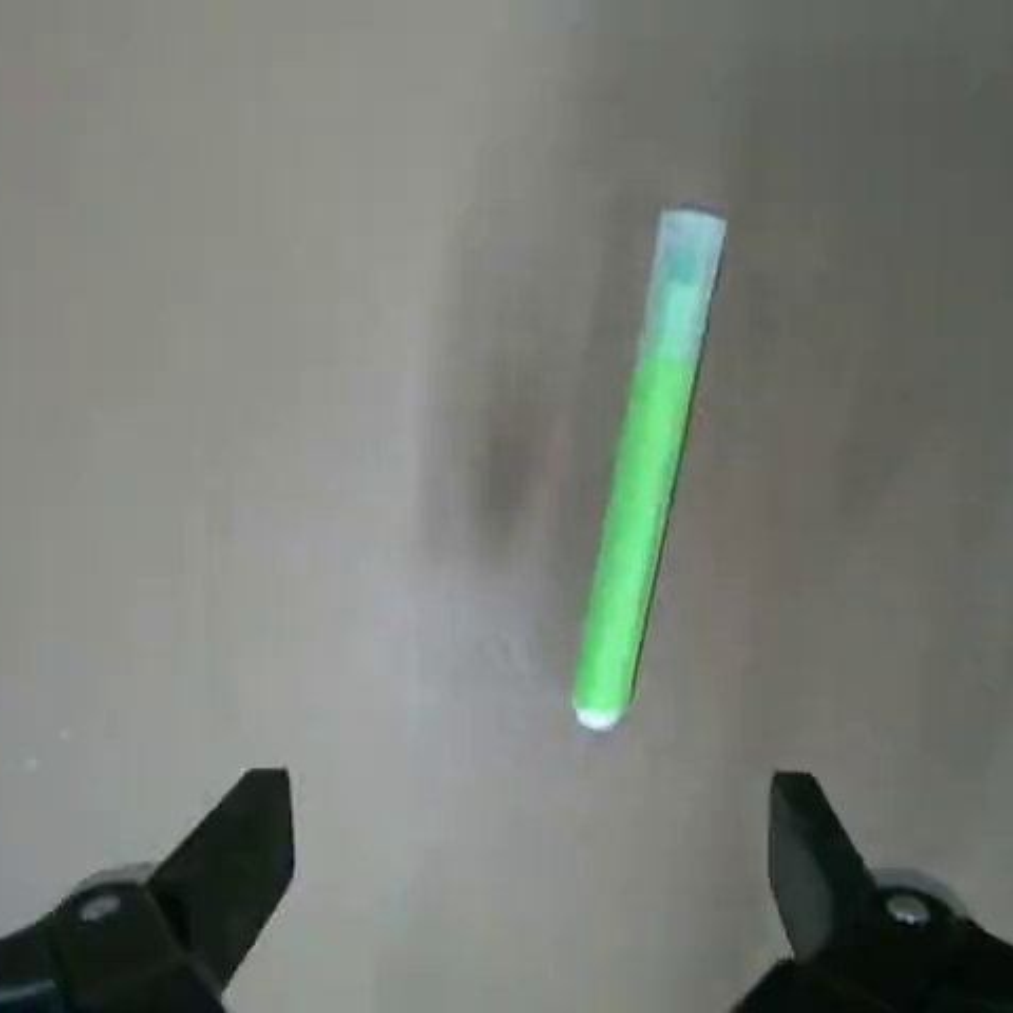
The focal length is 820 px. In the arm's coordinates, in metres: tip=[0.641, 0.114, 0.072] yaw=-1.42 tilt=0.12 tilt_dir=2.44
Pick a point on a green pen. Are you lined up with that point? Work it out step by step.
Green pen: at (691, 237)
Going straight down, the gripper lands at: (574, 659)
Error right in the image ≈ 0.028 m
Error up in the image ≈ 0.107 m
Image right, in the arm's axes = (cos(yaw), sin(yaw)) = (cos(-1.42), sin(-1.42)) = (0.150, -0.989)
Image up, in the arm's axes = (-sin(yaw), cos(yaw)) = (0.989, 0.150)
Move = error right × image right + error up × image up = 0.028 × (0.150, -0.989) + 0.107 × (0.989, 0.150) = (0.110, -0.012) m
Goal = tip + move = (0.641, 0.114) + (0.110, -0.012) = (0.751, 0.102) m
Length of the move = √(0.110² + (-0.012)²) = 0.111 m
Lined up (within 0.02 m)? 0.111 ≥ 0.02, so no
